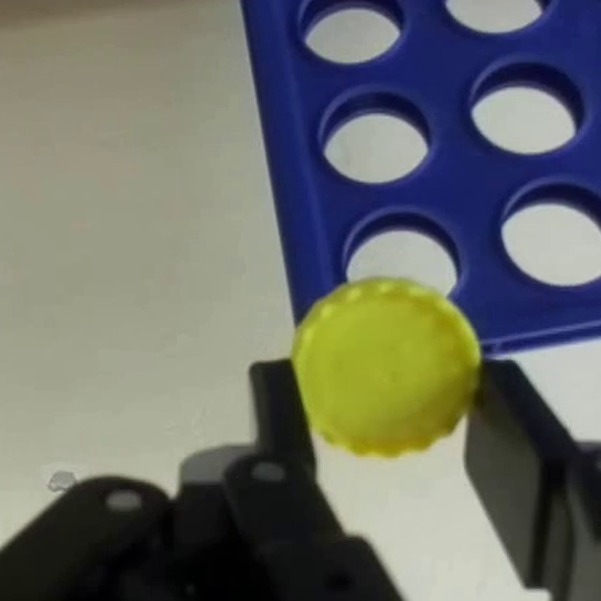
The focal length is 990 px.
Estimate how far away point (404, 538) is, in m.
0.407
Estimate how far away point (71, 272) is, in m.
0.443
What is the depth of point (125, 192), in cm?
45.4
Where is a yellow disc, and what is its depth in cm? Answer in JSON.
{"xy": [387, 347], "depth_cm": 16.5}
